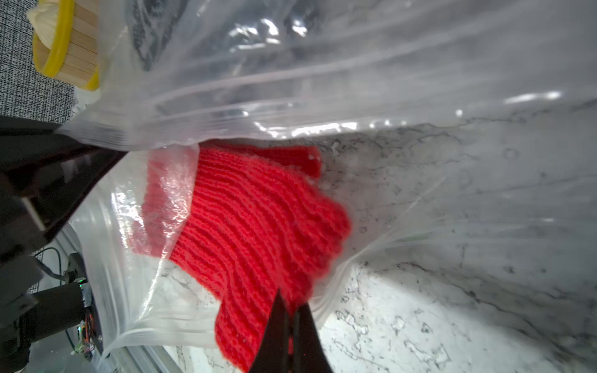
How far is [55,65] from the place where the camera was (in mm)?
310

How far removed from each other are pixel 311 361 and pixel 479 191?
4.59 inches

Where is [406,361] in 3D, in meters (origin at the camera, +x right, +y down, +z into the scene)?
(0.069, 0.100, 0.126)

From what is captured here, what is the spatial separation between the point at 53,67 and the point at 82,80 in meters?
0.032

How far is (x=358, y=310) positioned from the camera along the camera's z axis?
0.141 meters

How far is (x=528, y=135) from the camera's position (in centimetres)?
10.3

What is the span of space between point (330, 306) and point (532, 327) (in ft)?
0.340

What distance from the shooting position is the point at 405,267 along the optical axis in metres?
0.128

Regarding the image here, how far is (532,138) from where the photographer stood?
103 millimetres

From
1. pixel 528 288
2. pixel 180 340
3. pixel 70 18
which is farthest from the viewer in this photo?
pixel 70 18

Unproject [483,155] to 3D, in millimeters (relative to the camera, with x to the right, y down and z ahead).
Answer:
(102, -14, 111)

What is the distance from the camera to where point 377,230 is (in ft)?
0.447

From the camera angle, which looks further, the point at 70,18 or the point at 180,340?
the point at 70,18

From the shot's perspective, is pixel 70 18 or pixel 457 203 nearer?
pixel 457 203

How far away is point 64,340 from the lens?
40.6cm

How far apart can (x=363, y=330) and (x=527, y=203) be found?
11.3cm

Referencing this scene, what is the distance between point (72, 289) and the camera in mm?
345

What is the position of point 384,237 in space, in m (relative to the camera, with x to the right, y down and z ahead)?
(0.059, 0.032, 0.134)

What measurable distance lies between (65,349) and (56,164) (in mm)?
521

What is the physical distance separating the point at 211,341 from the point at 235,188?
168mm

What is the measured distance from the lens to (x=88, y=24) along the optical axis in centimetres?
30.2

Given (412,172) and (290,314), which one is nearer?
(290,314)

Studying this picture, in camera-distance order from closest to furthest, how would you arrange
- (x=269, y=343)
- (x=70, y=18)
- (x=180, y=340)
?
(x=269, y=343) < (x=180, y=340) < (x=70, y=18)
